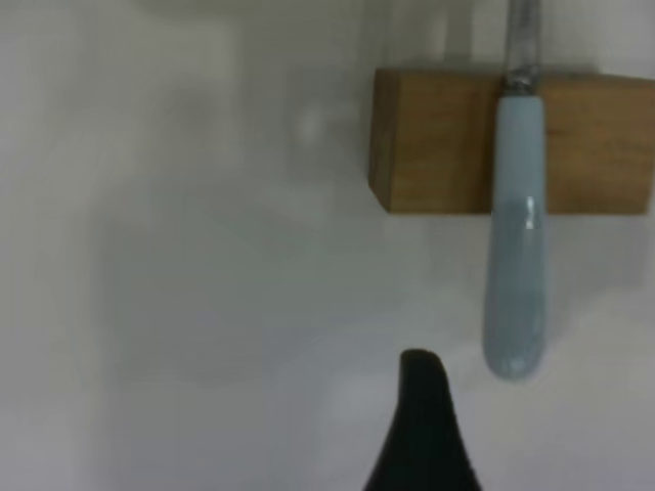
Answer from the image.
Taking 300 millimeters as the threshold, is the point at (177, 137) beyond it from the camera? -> No
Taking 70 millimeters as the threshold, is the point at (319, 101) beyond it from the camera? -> Yes
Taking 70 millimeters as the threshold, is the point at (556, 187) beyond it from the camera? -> Yes
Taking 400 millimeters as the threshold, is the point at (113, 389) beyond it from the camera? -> No
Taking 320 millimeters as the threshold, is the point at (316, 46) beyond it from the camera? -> No
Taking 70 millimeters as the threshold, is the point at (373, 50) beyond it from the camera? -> Yes
